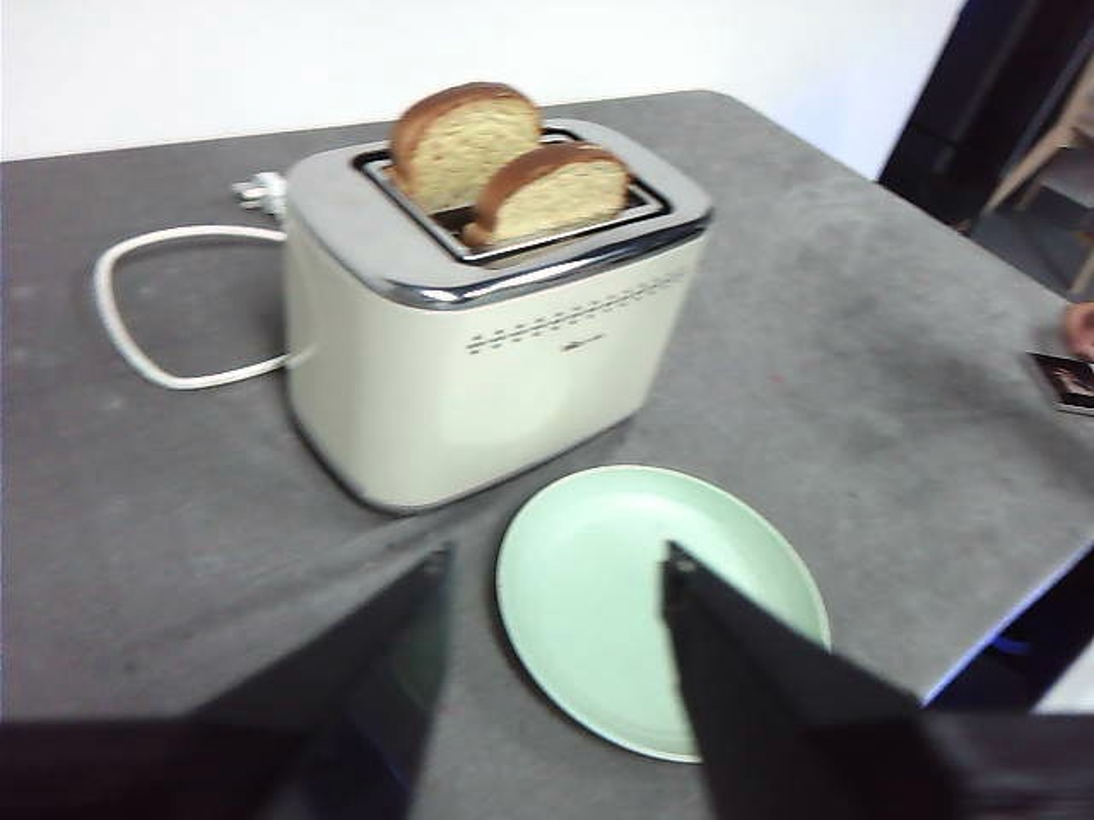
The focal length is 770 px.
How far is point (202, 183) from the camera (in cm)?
72.5
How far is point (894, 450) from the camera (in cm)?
63.7
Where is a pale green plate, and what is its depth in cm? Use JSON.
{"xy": [583, 547], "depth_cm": 49.4}
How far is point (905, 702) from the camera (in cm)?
8.0
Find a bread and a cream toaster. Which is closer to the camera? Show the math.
Bread: at (453, 137), depth ≈ 43.8 cm
Cream toaster: at (450, 363), depth ≈ 39.8 cm
Compare the depths: 39.8 < 43.8
Closer: cream toaster
